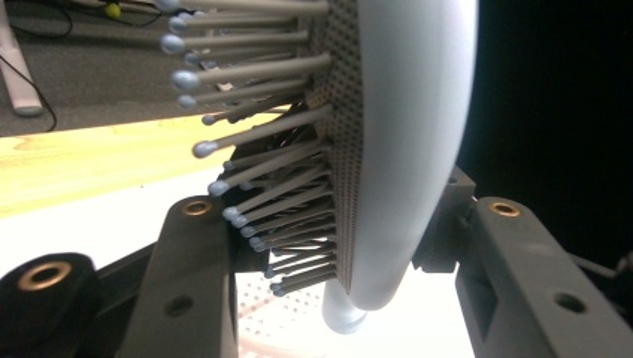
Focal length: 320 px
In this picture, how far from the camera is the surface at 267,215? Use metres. 0.082 m.
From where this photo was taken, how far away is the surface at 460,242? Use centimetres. 8.6 cm.
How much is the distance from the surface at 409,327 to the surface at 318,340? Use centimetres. 9.3 cm.
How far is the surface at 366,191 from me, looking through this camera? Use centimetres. 6.1 cm.
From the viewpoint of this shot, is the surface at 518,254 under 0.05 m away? No.
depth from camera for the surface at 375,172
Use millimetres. 58 mm.
